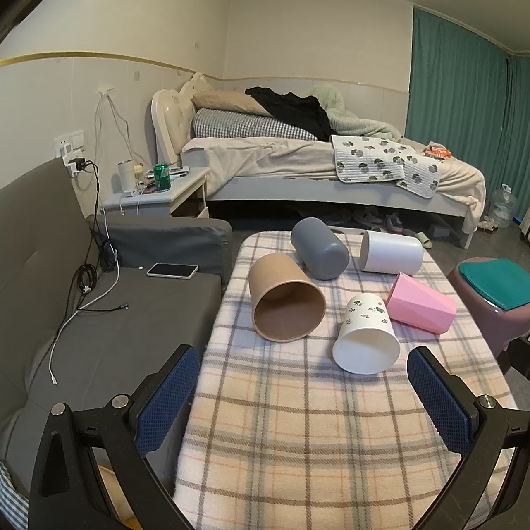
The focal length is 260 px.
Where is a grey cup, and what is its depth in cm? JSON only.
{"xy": [319, 249], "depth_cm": 38.7}
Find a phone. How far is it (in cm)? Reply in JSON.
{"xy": [161, 269], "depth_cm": 73.4}
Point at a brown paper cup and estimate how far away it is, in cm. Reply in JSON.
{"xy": [287, 305], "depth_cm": 35.8}
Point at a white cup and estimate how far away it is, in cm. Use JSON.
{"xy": [365, 347], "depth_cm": 25.9}
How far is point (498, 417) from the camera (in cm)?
5.3
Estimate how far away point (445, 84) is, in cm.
206.5
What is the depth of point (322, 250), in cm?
38.6
